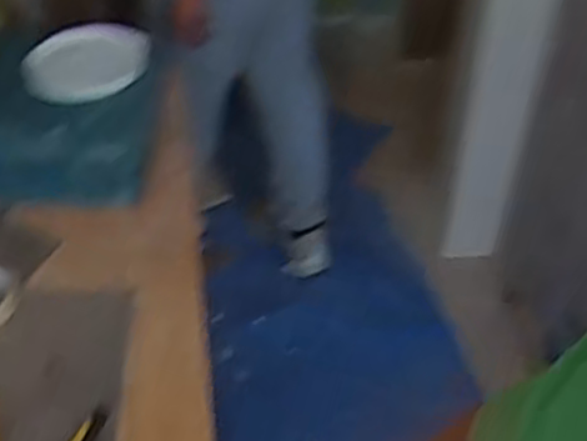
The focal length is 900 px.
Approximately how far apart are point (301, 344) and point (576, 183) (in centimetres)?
73.0

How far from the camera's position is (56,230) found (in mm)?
1243

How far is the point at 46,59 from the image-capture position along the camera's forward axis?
137.4 cm

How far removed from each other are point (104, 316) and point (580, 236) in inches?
28.60

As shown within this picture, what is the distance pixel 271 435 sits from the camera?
5.660ft

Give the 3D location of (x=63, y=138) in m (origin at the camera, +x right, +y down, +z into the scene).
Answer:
(-0.333, -0.120, 1.283)

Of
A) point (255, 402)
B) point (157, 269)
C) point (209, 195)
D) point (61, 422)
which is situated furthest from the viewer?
point (209, 195)

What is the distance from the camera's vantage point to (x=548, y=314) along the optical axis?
1.65m

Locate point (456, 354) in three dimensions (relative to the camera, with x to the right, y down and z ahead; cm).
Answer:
(34.2, 28.5, 197.4)

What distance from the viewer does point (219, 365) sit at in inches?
75.35

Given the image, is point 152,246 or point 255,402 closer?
point 152,246

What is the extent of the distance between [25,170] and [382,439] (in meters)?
0.93

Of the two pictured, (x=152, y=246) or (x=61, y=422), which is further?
(x=152, y=246)

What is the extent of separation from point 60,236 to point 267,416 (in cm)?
67.4

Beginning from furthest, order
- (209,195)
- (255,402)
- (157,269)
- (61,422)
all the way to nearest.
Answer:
(209,195) > (255,402) > (157,269) > (61,422)

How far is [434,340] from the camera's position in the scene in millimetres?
1962

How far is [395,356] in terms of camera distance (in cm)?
192.4

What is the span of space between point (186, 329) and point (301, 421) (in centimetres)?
67.8

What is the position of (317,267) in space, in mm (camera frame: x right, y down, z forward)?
(55, 113, 2168)

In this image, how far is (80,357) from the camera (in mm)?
1132

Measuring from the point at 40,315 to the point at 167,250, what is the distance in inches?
7.91

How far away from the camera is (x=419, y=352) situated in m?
1.94
